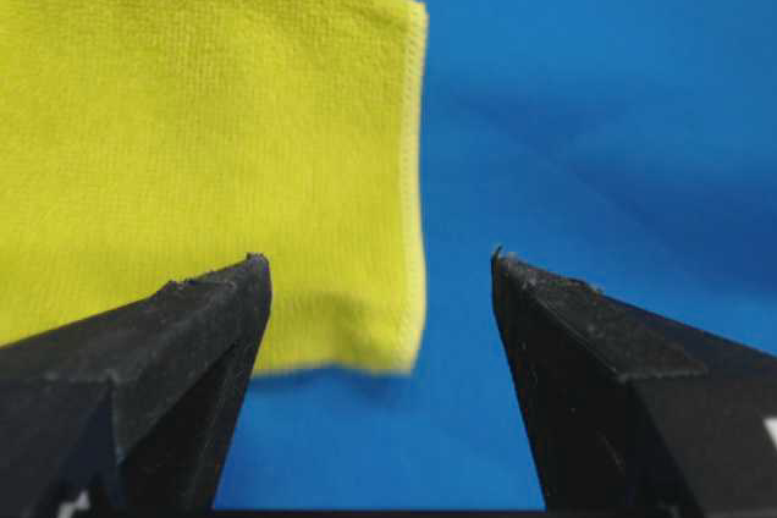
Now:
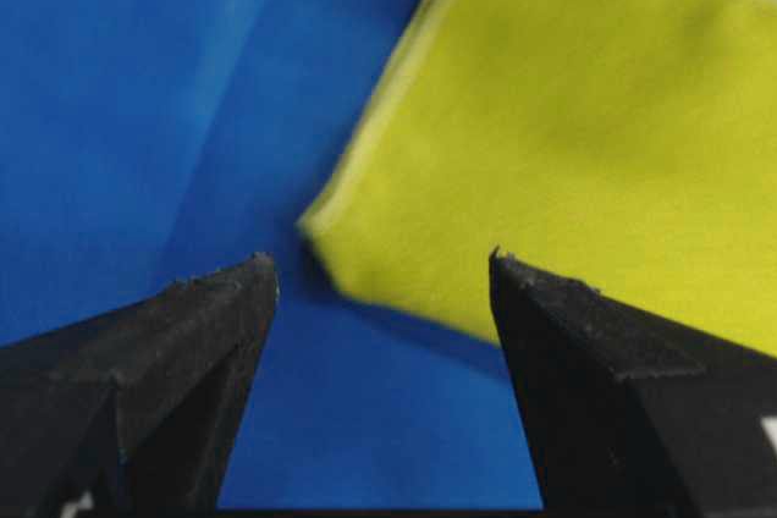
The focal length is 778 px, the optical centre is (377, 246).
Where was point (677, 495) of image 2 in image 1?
on the gripper
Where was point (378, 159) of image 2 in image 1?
out of view
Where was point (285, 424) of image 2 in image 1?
out of view
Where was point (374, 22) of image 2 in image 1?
out of view
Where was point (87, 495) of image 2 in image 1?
on the gripper
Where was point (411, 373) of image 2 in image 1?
out of view
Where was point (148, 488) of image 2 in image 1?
on the gripper
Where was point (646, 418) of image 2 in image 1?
on the gripper
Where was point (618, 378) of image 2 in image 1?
on the gripper
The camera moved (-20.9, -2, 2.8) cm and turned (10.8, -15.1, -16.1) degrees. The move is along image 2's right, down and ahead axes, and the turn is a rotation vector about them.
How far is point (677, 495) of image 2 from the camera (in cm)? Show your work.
Same point in image 1: it moves with the camera, so can't triangulate
Depth ~ 8.6 cm
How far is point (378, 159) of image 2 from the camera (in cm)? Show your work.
Same point in image 1: out of view, so can't triangulate
Depth ~ 24.8 cm
